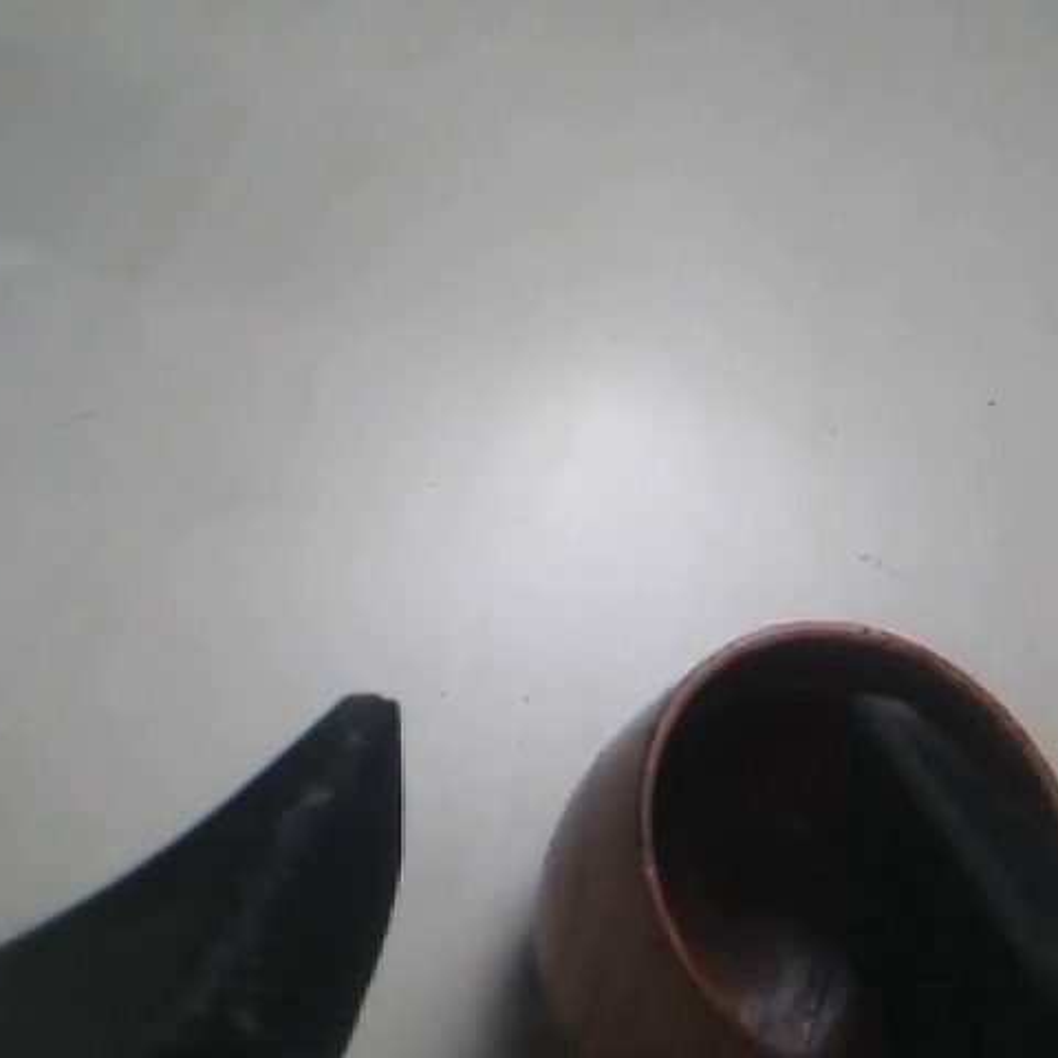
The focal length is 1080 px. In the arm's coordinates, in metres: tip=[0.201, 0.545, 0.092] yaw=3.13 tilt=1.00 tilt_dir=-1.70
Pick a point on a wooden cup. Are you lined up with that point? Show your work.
Wooden cup: at (616, 882)
Where the gripper would land if lowered vertically: (556, 903)
Offset right in the image ~ 0.006 m
Offset up in the image ~ -0.001 m
Image right, in the arm's axes = (cos(yaw), sin(yaw)) = (cos(3.13), sin(3.13)) = (-1.000, 0.012)
Image up, in the arm's axes = (-sin(yaw), cos(yaw)) = (-0.012, -1.000)
Move = offset right * image right + offset up * image up = 0.006 * (-1.000, 0.012) + (-0.001) * (-0.012, -1.000) = (-0.006, 0.001) m
Goal = tip + move = (0.201, 0.545) + (-0.006, 0.001) = (0.195, 0.546) m
Distance to move = sqrt((-0.006)**2 + 0.001**2) = 0.006 m
Lined up (within 0.02 m)? 0.006 < 0.02, so yes
